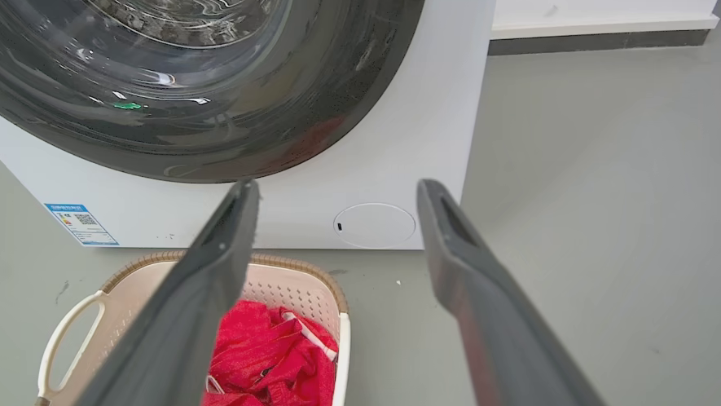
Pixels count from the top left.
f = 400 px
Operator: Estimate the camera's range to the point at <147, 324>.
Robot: 7.3cm
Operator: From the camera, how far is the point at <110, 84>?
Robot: 39.3cm
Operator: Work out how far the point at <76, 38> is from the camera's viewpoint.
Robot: 37.8cm
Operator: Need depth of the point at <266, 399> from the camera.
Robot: 47.7cm
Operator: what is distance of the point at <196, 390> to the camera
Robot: 7.6cm
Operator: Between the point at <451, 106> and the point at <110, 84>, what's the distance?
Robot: 35.5cm
